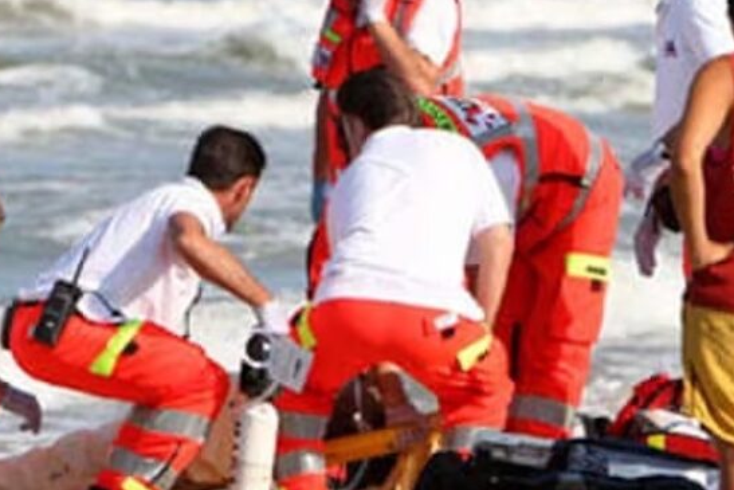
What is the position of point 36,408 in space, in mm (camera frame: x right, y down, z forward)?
(-962, 477, 19575)

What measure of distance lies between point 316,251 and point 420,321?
253 cm

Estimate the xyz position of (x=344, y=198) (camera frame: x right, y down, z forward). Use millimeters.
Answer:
(-64, -132, 18860)

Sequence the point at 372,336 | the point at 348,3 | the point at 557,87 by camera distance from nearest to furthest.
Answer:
1. the point at 372,336
2. the point at 348,3
3. the point at 557,87

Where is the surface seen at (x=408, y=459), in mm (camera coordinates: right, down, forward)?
(123, 634, 19827)

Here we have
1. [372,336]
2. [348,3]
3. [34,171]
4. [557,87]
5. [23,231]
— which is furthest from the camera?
[557,87]

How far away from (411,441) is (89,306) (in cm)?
108

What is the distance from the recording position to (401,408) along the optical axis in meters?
20.0

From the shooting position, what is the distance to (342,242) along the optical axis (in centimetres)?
1878

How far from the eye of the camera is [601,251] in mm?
20361

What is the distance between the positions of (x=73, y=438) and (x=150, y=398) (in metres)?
1.09

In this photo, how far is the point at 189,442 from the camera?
1958 cm

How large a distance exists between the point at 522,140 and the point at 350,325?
1.76 m

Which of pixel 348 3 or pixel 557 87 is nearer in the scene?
pixel 348 3

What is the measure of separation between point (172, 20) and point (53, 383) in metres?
41.5

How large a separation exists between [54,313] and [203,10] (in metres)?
42.9

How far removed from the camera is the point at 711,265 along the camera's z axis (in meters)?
14.5

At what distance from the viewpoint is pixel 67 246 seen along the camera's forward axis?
32497 millimetres

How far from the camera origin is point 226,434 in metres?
20.2

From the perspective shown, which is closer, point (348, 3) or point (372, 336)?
point (372, 336)

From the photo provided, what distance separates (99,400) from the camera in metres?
25.3

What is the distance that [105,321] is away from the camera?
19.4 meters
